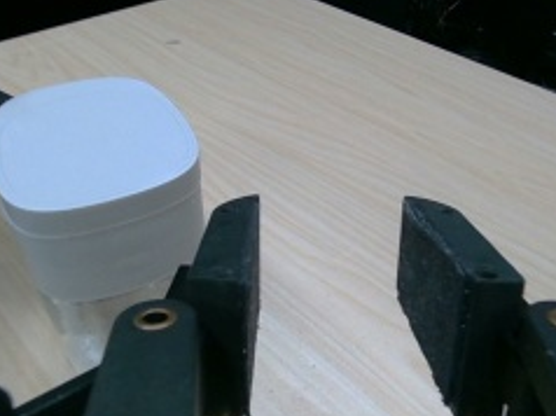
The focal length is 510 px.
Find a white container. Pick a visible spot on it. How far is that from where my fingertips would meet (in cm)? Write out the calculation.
Where the fingertips would meet: at (326, 234), depth ≈ 11.2 cm
White container: at (92, 143), depth ≈ 19.5 cm
Forward = object depth − fingertip depth = 19.5 − 11.2 = 8.3 cm
Right of the fingertips ≈ -8.4 cm
Down from the fingertips ≈ -3.0 cm
Straight-line distance = √(forward² + right² + down²) = √(8.3² + (-8.4)² + (-3.0)²) = 12.2 cm
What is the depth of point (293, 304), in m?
0.283
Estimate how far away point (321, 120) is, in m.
0.431
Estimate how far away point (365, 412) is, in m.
0.238
